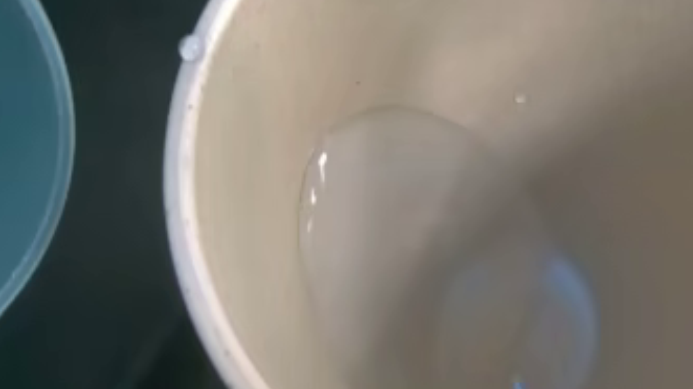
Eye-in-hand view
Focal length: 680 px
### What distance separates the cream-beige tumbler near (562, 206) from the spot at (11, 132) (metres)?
0.093m

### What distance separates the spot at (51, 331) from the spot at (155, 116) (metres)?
0.076m

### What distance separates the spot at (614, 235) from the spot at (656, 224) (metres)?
0.011m

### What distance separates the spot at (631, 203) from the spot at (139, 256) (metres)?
0.173m

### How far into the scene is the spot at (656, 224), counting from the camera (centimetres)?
10.9cm

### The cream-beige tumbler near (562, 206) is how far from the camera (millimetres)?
127mm

